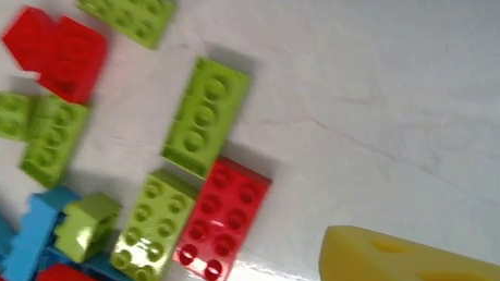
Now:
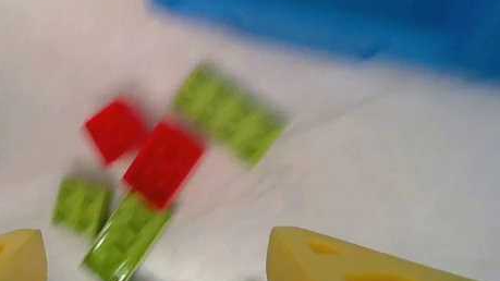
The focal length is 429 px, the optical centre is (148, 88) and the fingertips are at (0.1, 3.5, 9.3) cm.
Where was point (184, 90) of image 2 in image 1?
out of view
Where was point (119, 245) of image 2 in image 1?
[48, 143]
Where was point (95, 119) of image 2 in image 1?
[8, 30]
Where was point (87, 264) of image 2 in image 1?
[23, 164]
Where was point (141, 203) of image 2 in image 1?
[61, 101]
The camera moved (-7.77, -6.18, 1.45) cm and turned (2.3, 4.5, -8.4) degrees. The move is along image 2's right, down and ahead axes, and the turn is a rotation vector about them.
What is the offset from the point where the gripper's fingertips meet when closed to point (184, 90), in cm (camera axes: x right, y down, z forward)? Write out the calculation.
In image 1: out of view, so can't triangulate
Depth ≈ 26.4 cm
Right of the camera = (x - centre x) * depth / focal length = (184 - 148) * 26.4 / 429 = 2.2 cm
Down from the camera = (y - centre y) * depth / focal length = (90 - 88) * 26.4 / 429 = 0.1 cm
From the fingertips = (right, down, depth) - fingertips = (2.2, 0.1, 26.4) - (0.1, 3.5, 9.3) = (2.1, -3.4, 17.1) cm
If I closed now, would that point be between the fingertips? no
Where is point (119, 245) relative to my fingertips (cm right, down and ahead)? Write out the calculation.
In image 1: (48, 143)
Lens distortion: small
With the camera's turn undone = (48, 143) rotated by (-2.3, -4.5, 8.4) degrees = (3, 144)
Shift in x = 3 - 119 = -116 px
Pixels from centre = 3 - 148 = -145 px
Depth = (focal length * move right - pixels from centre * move ahead) / shift = (429 * (-7.77) - (-145) * 1.45) / (-116) = (-3333.33 - (-210.25)) / (-116) = -3123.08 / (-116) = 26.9 cm
Right of the camera = (x - centre x) * depth / focal length = (119 - 148) * 26.9 / 429 = -1.8 cm
Down from the camera = (y - centre y) * depth / focal length = (245 - 88) * 26.9 / 429 = 9.8 cm
From the fingertips = (right, down, depth) - fingertips = (-1.8, 9.8, 26.9) - (0.1, 3.5, 9.3) = (-1.9, 6.3, 17.6) cm
If I closed now, would that point be between the fingertips? no
